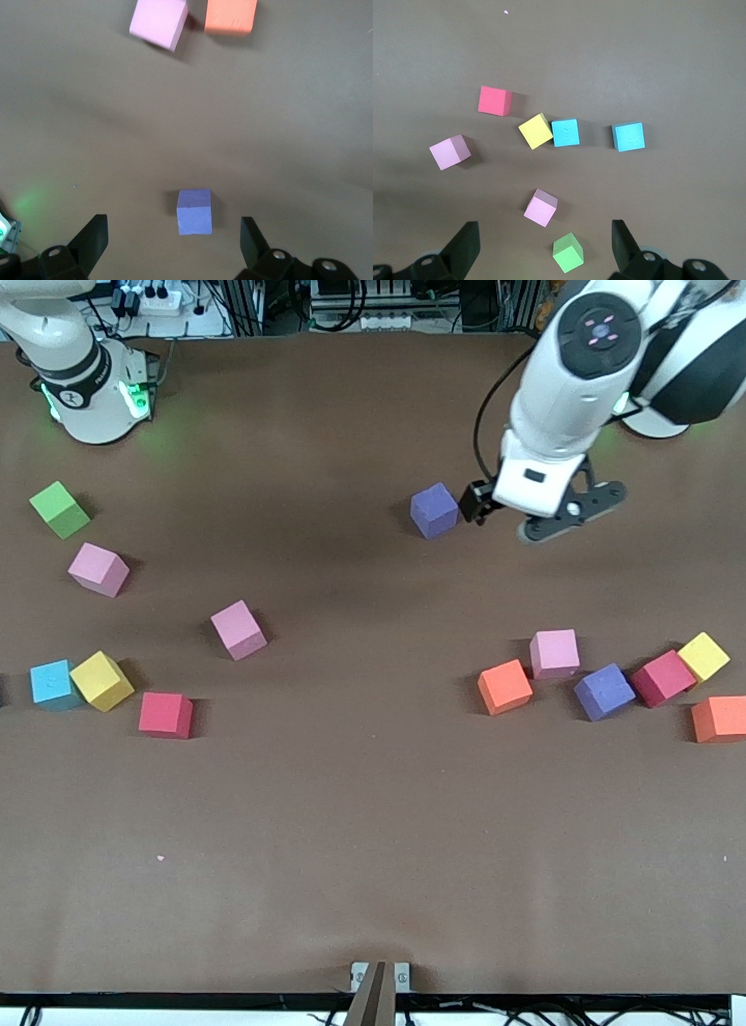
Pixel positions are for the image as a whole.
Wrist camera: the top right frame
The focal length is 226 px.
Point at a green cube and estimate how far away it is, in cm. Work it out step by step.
Position in the image: (568, 252)
Opposite edges: (560, 238), (575, 267)
Size in the image = sqrt((575 - 560)^2 + (267 - 238)^2) = 33 px
Real size: about 8.3 cm
Depth = focal length * real size / size in the image = 226 * 8.3 / 33 = 56.8 cm
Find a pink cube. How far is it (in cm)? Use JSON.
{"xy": [540, 207], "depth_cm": 55.7}
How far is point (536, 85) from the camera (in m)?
0.564
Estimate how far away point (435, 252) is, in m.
0.665
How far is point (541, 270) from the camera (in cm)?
65.4
